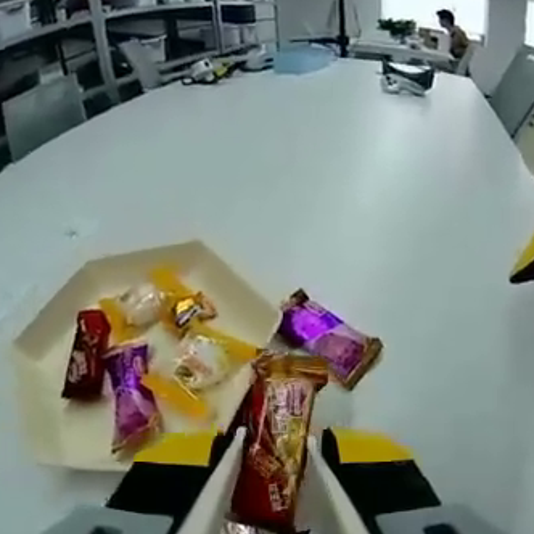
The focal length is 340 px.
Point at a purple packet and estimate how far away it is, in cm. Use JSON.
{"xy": [311, 328], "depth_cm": 24.2}
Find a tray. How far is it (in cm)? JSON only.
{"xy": [66, 433], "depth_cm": 19.7}
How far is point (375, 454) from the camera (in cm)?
8.3
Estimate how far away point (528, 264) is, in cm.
18.8
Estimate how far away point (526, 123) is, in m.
0.579
